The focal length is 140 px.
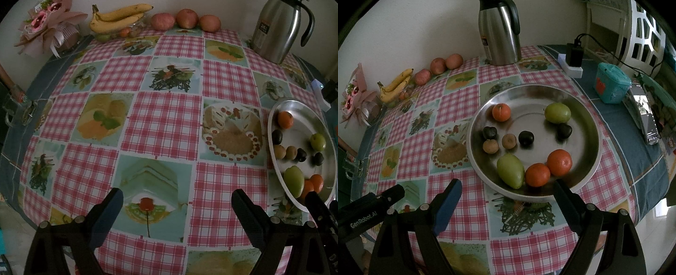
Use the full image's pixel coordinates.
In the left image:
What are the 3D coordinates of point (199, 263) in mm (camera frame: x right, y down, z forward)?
(39, 168, 136)

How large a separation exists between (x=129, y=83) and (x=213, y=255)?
1.132 ft

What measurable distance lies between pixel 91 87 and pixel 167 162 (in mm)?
251

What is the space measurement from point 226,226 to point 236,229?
1.7 centimetres

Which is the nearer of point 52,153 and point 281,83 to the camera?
point 52,153

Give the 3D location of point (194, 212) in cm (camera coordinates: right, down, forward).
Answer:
(3.4, 10.1, 17.5)

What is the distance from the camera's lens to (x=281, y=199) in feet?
0.552

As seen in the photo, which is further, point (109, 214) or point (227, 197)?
point (227, 197)

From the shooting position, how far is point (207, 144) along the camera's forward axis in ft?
0.721

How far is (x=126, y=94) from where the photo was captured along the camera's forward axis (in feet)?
0.896

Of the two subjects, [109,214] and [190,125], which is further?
[190,125]

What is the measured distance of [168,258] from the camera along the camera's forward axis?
142 mm

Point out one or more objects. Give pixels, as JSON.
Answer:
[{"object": "flower bouquet", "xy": [47, 27]}, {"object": "glass mug", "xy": [16, 112]}]

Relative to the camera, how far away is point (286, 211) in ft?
0.517

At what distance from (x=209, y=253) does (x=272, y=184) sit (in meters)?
0.147

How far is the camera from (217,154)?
0.696 feet

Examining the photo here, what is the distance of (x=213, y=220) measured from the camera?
16.7 centimetres

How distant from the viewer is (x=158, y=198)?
0.614 feet
